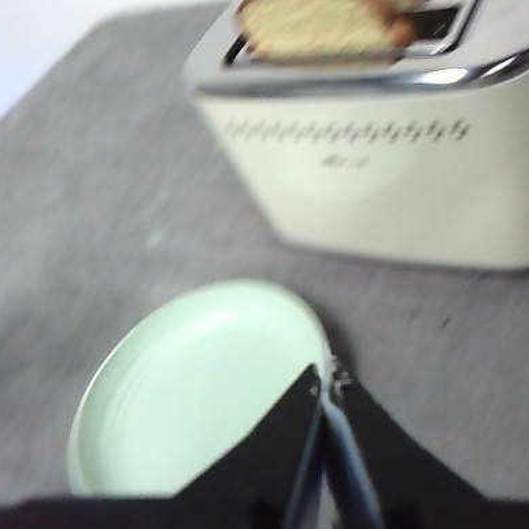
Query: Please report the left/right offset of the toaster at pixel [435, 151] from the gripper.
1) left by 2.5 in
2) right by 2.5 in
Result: 2
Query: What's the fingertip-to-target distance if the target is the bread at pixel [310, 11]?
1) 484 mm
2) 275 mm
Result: 2
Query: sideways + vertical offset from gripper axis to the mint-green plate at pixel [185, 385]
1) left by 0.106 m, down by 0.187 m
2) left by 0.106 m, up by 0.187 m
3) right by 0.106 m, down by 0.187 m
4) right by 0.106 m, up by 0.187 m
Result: 1
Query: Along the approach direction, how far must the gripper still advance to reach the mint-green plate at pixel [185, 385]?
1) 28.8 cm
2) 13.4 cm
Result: 1
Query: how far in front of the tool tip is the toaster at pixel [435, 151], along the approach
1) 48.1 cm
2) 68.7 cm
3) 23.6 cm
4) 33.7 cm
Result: 3
